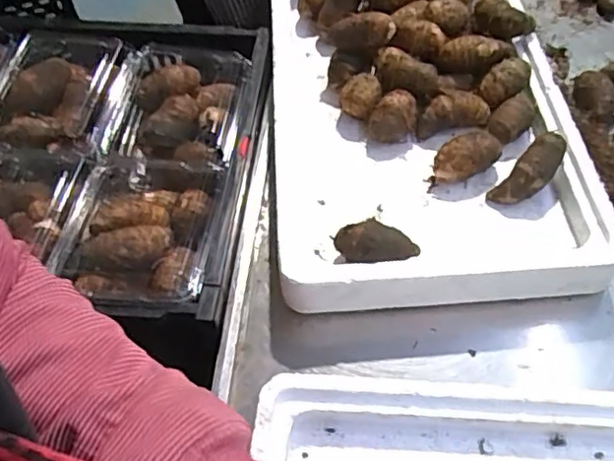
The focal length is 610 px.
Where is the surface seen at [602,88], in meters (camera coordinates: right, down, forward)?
(0.333, -0.161, 0.657)

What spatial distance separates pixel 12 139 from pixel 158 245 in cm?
24.5

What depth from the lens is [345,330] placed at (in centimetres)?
52.8

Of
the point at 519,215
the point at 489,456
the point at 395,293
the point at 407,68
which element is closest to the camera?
the point at 489,456

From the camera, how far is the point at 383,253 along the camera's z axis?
0.503 metres

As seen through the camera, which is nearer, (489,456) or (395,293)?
(489,456)

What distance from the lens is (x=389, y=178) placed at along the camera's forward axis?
606 mm

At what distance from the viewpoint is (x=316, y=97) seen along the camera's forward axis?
2.267 ft

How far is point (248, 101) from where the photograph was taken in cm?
70.0

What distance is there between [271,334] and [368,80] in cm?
28.4

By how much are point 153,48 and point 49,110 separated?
0.460 feet

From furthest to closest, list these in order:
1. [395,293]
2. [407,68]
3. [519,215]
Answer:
[407,68] → [519,215] → [395,293]

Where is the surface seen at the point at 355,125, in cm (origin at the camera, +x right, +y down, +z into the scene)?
(5.3, -11.2, 64.9)

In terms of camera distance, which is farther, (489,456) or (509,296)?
(509,296)

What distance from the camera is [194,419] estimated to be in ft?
0.977

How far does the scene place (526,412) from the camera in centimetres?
43.1

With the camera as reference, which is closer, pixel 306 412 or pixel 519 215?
pixel 306 412

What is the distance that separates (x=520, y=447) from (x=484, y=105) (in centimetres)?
35.1

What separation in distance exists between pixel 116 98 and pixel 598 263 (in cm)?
58.0

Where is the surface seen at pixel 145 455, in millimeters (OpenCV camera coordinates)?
(-73, 102, 283)

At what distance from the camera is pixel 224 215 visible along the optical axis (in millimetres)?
592

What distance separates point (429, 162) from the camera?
611mm

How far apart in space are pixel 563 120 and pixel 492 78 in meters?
0.087
